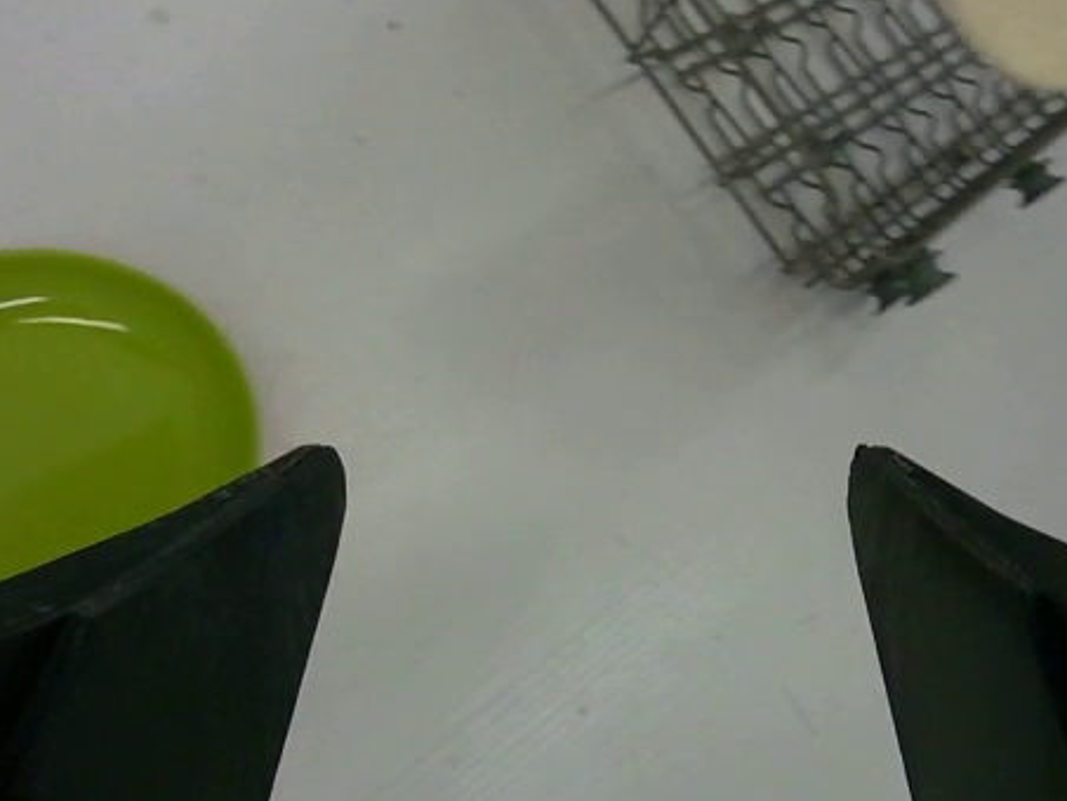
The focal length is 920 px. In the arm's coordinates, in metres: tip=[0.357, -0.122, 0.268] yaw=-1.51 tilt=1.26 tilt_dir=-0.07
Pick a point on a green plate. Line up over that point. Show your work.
Green plate: at (60, 401)
Where the gripper would land: (378, 609)
Gap right in the picture: about -0.128 m
Gap up in the picture: about 0.071 m
Picture right, in the arm's axes = (cos(yaw), sin(yaw)) = (cos(-1.51), sin(-1.51)) = (0.061, -0.998)
Picture up, in the arm's axes = (-sin(yaw), cos(yaw)) = (0.998, 0.061)
Move = gap right * picture right + gap up * picture up = -0.128 * (0.061, -0.998) + 0.071 * (0.998, 0.061) = (0.063, 0.132) m
Target = tip + move = (0.357, -0.122) + (0.063, 0.132) = (0.420, 0.010) m
Distance to move = sqrt(0.063^2 + 0.132^2) = 0.146 m
Lined up before moving (within 0.02 m)? 0.146 >= 0.02, so no
